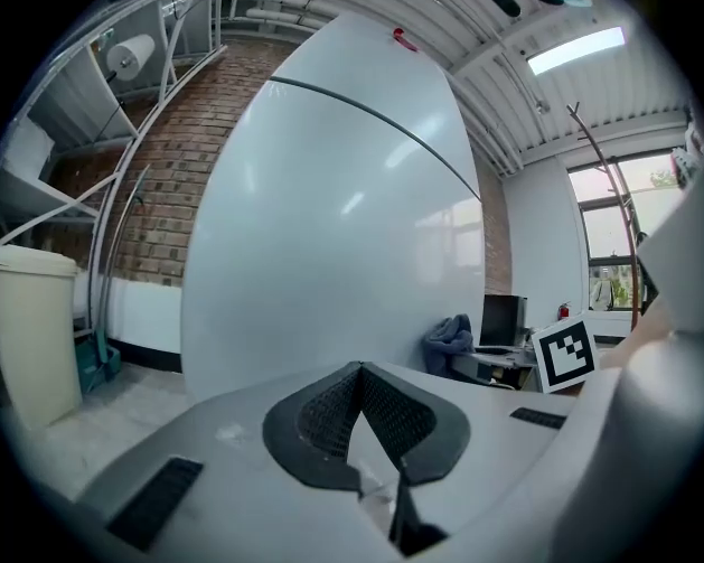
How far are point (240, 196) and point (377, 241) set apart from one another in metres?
0.152

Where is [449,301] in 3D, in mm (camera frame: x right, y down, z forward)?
(169, 35, 269)

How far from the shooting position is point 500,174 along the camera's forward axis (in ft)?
6.566

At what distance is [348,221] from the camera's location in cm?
18.0

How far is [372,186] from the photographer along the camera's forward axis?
0.634 ft

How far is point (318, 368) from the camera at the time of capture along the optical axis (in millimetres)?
165

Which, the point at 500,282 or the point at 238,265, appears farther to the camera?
the point at 500,282

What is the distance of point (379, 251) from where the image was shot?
0.198m

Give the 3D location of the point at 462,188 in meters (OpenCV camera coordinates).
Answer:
(0.242, -0.205, 0.304)

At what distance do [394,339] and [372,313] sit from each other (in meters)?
0.052

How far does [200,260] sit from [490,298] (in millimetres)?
1633

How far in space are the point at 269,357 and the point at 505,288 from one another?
9.082 feet

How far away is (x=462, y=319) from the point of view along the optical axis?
221 mm

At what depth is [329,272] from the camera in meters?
0.171

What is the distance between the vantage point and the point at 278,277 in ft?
0.488

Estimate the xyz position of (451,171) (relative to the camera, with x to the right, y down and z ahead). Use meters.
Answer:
(0.204, -0.228, 0.283)

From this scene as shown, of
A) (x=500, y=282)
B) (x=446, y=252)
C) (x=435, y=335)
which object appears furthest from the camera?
(x=500, y=282)

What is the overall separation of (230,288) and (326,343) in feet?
0.346

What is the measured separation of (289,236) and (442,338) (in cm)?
22.8

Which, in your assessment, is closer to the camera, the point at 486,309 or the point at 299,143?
the point at 299,143

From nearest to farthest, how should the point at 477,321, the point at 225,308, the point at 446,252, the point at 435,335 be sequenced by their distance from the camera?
the point at 225,308
the point at 435,335
the point at 446,252
the point at 477,321

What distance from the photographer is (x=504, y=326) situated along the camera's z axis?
103.1 cm

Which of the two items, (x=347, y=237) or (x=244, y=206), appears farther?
(x=347, y=237)
